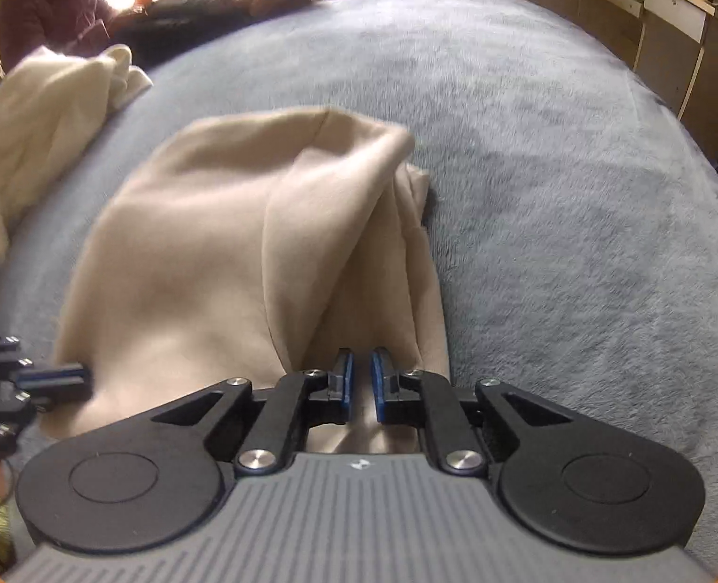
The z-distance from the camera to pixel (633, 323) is 16.8cm.
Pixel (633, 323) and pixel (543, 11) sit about 75.6cm from each other.
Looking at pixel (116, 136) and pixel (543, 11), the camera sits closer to pixel (116, 136).
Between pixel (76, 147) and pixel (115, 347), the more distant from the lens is pixel (76, 147).
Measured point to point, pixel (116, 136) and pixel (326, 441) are 53.8cm apart.
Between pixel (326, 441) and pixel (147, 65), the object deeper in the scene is pixel (147, 65).
